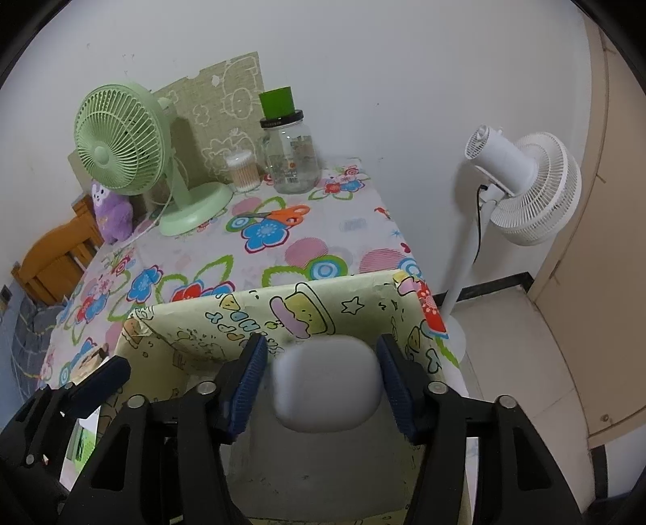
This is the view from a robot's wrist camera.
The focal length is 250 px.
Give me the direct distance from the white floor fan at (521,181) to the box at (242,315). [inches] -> 21.7
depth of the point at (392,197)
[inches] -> 23.5
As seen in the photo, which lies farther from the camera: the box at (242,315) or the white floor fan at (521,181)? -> white floor fan
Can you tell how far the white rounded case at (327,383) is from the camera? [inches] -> 3.8
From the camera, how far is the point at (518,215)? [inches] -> 15.1
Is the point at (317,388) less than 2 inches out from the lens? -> No.
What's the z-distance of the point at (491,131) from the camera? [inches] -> 13.2
